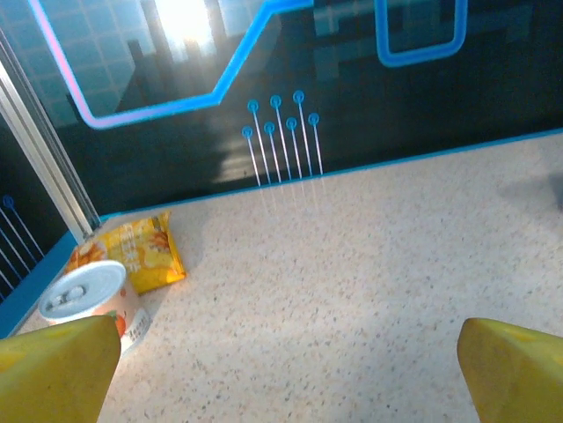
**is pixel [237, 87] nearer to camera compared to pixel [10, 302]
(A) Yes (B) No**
B

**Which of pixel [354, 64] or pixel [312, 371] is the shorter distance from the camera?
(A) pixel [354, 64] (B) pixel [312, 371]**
B

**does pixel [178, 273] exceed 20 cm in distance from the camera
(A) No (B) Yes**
B

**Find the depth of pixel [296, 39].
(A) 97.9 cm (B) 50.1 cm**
B

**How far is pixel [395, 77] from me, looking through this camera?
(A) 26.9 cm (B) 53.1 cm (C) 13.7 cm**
B

